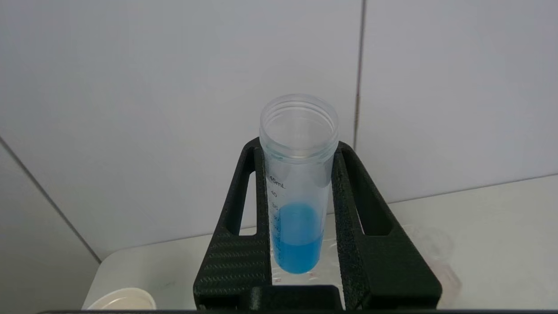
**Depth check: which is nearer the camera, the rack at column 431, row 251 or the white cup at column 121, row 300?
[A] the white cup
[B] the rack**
A

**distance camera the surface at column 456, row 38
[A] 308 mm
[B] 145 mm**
A

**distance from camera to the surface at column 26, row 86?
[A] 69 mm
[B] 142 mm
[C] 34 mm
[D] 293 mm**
D

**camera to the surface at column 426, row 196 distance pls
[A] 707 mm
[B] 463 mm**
B

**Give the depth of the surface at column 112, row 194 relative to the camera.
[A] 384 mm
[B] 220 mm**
A

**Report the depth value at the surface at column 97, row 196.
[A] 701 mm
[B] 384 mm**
B

